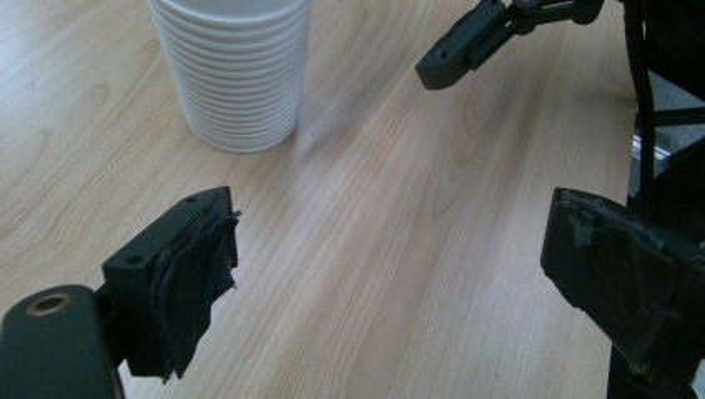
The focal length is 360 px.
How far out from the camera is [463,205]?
0.237 meters

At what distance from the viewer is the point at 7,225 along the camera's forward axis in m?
0.180

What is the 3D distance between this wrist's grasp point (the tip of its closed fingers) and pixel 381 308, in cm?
10.0

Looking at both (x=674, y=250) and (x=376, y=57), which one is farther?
(x=376, y=57)

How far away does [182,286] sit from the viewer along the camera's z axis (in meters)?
0.071

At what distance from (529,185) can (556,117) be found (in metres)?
0.078

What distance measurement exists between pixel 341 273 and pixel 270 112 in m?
0.097

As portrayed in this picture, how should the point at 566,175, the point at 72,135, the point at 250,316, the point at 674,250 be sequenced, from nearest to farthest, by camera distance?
the point at 674,250 → the point at 250,316 → the point at 72,135 → the point at 566,175

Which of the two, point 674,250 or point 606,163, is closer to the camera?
point 674,250

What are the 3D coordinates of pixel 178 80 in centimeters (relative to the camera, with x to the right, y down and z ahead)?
(-9.0, -6.2, 18.7)

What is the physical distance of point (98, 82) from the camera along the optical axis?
224 mm

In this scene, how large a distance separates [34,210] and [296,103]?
14.9 cm

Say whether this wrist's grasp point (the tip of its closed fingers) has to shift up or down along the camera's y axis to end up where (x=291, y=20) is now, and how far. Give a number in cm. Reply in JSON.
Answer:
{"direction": "up", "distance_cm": 8.4}

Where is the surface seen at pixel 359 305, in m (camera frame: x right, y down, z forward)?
(0.004, 0.057, 0.196)

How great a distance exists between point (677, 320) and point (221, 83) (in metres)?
0.178

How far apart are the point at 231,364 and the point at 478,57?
18.1cm

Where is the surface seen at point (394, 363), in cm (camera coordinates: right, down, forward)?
(2.2, 8.5, 18.7)

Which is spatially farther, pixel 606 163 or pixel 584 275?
pixel 606 163

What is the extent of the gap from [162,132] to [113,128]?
27 millimetres

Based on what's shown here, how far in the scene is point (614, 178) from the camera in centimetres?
27.4

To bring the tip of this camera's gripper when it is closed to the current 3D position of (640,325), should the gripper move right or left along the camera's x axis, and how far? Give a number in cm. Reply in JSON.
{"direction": "right", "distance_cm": 4.6}

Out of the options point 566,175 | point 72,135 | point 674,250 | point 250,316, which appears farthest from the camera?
point 566,175

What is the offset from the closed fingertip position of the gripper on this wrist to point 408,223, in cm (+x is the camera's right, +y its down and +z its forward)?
(2.5, 0.7, 11.0)

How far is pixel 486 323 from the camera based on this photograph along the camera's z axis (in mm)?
206

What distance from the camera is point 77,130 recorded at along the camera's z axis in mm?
208

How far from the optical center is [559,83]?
310 millimetres

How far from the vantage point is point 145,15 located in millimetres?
254
